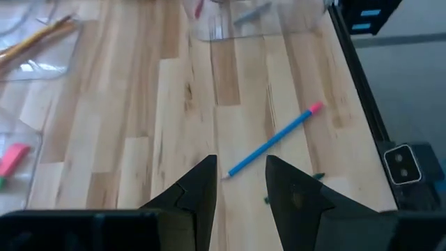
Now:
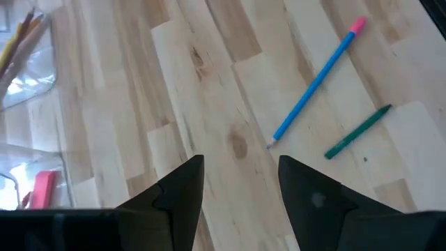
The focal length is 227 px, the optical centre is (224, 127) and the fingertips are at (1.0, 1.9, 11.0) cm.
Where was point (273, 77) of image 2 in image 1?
[243, 125]
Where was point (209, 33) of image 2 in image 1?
[204, 78]
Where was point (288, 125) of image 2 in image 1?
[243, 166]
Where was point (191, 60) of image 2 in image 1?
[184, 93]
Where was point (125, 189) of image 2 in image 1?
[87, 181]
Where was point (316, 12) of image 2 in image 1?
[288, 89]
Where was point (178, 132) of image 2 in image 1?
[152, 146]
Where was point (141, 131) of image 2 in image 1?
[121, 136]
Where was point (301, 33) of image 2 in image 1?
[273, 100]
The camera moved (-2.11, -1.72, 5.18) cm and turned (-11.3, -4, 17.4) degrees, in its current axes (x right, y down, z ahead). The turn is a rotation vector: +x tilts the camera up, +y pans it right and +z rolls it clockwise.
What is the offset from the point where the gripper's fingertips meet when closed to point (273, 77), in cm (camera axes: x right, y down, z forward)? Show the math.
Same point in image 1: (243, 125)
Lens distortion: small
Corrected for the turn = (243, 125) rotated by (11.3, 4, -17.4) degrees = (251, 72)
Shift in x = 251 - 273 = -22 px
Pixels from centre = 251 - 224 = 27 px
Depth = (focal length × move right - pixels from centre × move ahead) / shift = (227 × (-2.11) - 27 × 5.18) / (-22) = (-478.97 - 139.86) / (-22) = -618.83 / (-22) = 28.1 cm
Right of the camera = (x - centre x) × depth / focal length = (273 - 224) × 28.1 / 227 = 6.1 cm
Down from the camera = (y - centre y) × depth / focal length = (77 - 127) × 28.1 / 227 = -6.2 cm
Offset = (right, down, depth) - fingertips = (6.1, -6.2, 28.1) - (1.0, 1.9, 11.0) = (5.1, -8.1, 17.1) cm
Is that point where the fingertips would close? no
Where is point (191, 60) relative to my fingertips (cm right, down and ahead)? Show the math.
Same point in image 1: (184, 93)
Lens distortion: small
Corrected for the turn = (184, 93) rotated by (11.3, 4, -17.4) degrees = (183, 58)
Shift in x = 183 - 191 = -8 px, too small to triangulate
Estimated depth ≈ 30.3 cm
Right of the camera = (x - centre x) × depth / focal length = (191 - 224) × 30.3 / 227 = -4.4 cm
Down from the camera = (y - centre y) × depth / focal length = (60 - 127) × 30.3 / 227 = -8.9 cm
Offset = (right, down, depth) - fingertips = (-4.4, -8.9, 30.3) - (1.0, 1.9, 11.0) = (-5.4, -10.8, 19.3) cm
Is that point where the fingertips would close? no
